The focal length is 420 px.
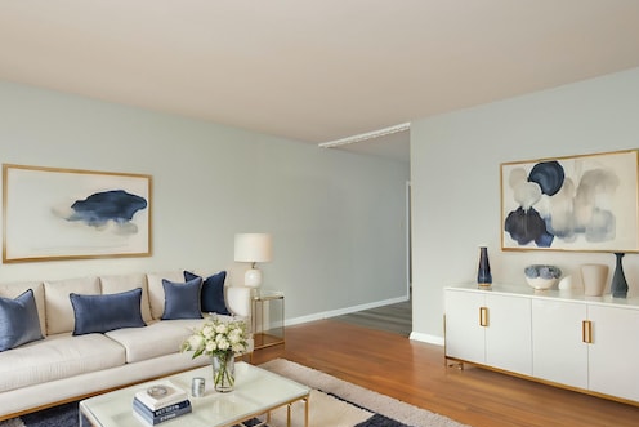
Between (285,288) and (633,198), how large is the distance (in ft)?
12.6

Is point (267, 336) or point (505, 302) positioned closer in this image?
point (505, 302)

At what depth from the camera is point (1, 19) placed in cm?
252

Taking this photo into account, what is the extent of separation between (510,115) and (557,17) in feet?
5.33

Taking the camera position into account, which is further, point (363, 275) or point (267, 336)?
point (363, 275)

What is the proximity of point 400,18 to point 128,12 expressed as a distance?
5.15 ft

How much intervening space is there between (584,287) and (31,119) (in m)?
4.81

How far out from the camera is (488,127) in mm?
4157

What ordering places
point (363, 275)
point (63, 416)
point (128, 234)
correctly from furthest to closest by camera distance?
point (363, 275), point (128, 234), point (63, 416)

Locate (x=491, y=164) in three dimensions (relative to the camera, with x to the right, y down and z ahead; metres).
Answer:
(1.71, -0.49, 4.14)

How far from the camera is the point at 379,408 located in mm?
2918

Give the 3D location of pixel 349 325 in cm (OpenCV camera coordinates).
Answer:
(40, 146, 546)

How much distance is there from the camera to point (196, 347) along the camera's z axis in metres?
2.43

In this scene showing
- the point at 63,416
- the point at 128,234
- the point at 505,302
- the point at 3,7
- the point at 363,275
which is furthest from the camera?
the point at 363,275

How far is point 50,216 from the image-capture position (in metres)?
3.75

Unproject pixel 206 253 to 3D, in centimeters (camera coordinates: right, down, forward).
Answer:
(-128, 45, 480)

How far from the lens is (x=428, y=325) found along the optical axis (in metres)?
4.63

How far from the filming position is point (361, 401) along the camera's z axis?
9.94ft

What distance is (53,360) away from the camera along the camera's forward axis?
113 inches

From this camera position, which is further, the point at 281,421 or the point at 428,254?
the point at 428,254

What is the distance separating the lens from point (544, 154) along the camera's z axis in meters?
3.78

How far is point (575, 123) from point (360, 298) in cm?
388

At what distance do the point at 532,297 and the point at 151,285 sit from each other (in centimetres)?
340
